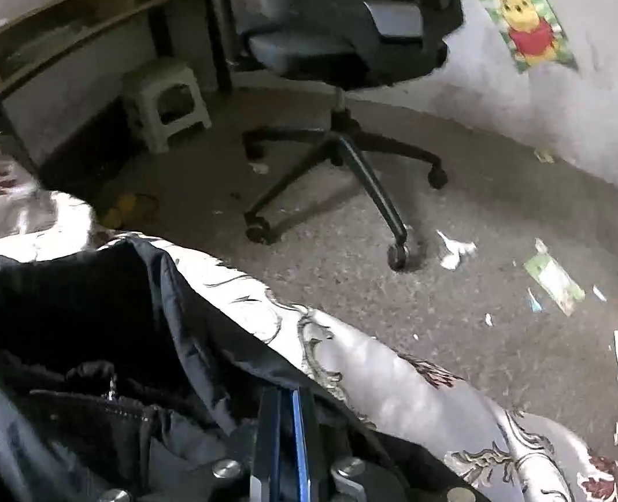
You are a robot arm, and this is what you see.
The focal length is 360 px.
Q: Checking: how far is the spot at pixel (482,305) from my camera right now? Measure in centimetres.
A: roughly 85.1 centimetres
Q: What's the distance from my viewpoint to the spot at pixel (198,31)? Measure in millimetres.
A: roughly 1346 millimetres
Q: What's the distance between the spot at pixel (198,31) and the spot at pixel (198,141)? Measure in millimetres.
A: roughly 603 millimetres
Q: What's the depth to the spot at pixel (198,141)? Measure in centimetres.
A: roughly 128.3 centimetres
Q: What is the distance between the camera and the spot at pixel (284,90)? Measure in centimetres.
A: roughly 154.1 centimetres
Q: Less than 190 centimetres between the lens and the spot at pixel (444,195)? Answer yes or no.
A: yes
